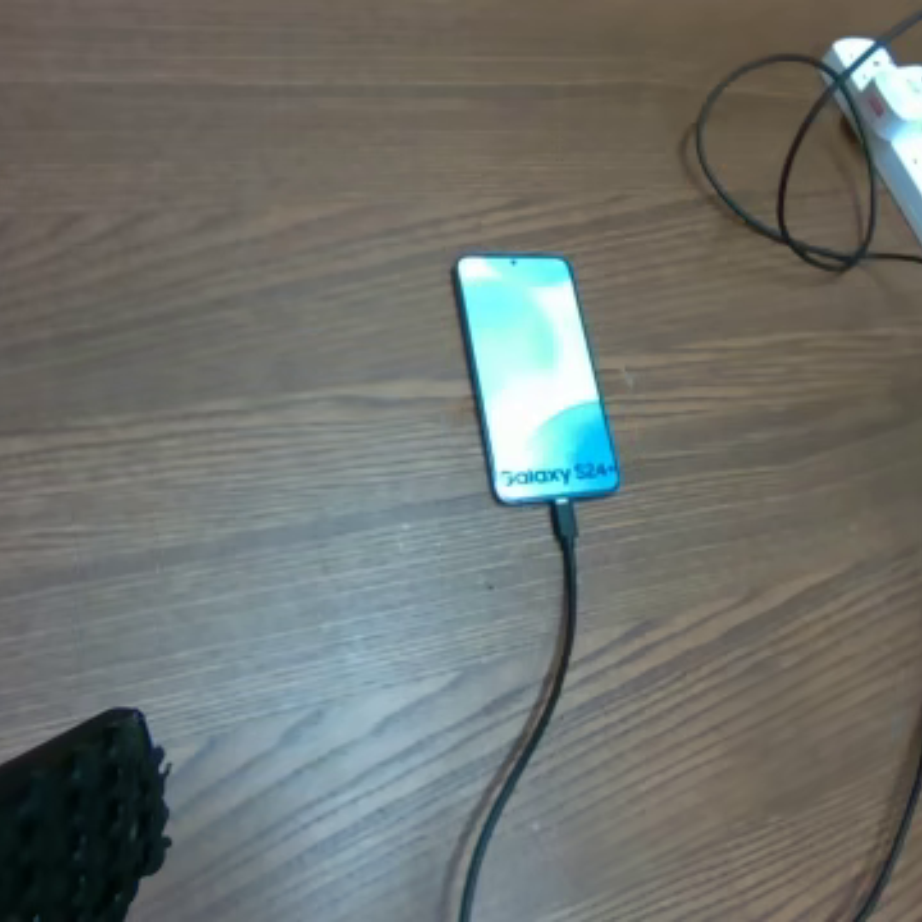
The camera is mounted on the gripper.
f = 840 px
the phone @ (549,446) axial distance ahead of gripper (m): 0.36
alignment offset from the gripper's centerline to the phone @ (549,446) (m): 0.01 to the left, 0.13 down
